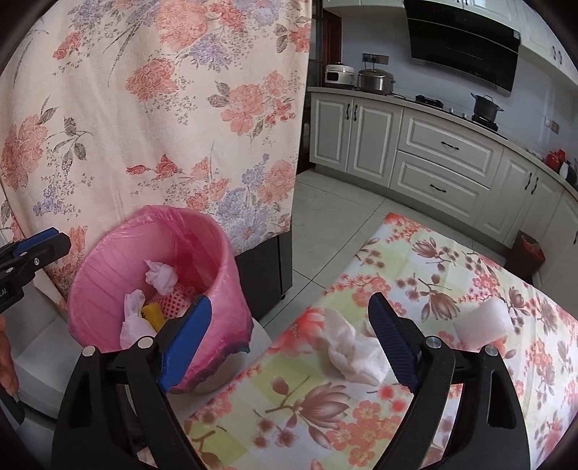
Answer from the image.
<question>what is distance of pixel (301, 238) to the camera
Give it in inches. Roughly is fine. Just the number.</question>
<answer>51</answer>
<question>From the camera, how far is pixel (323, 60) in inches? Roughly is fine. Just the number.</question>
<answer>64</answer>
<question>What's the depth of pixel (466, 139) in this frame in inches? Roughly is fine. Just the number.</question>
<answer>38</answer>
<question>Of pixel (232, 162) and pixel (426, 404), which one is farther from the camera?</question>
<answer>pixel (232, 162)</answer>
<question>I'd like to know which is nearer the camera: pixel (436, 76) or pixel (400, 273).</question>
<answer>pixel (400, 273)</answer>
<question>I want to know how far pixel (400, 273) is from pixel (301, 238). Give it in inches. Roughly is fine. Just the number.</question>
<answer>40</answer>
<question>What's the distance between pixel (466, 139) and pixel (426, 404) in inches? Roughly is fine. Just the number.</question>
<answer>62</answer>
